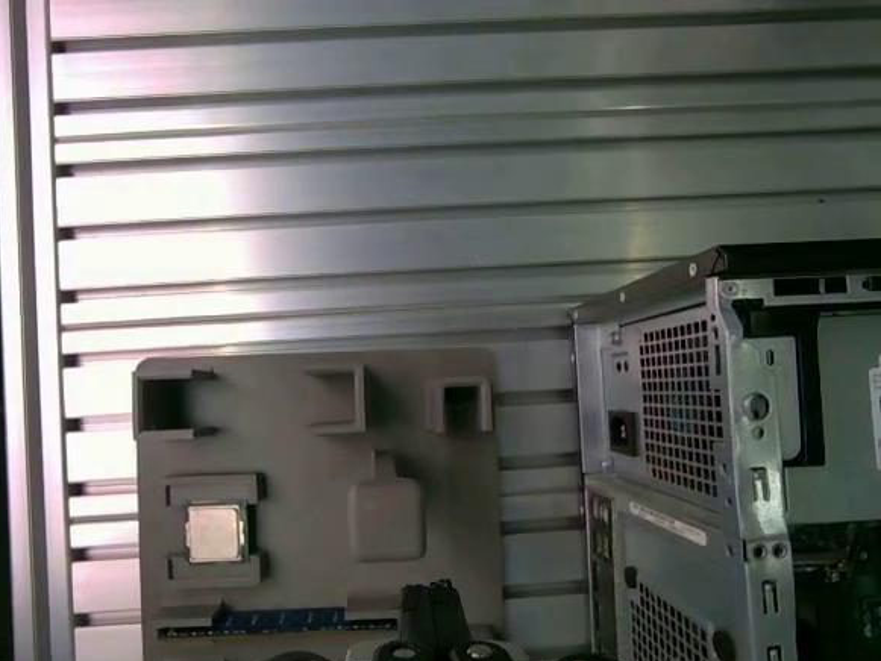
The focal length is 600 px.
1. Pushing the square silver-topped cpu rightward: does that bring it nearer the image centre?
yes
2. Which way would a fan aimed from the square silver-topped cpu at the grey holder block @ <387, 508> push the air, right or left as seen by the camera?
right
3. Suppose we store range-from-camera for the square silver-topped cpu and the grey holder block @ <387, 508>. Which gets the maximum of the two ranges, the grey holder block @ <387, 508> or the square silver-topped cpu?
the square silver-topped cpu
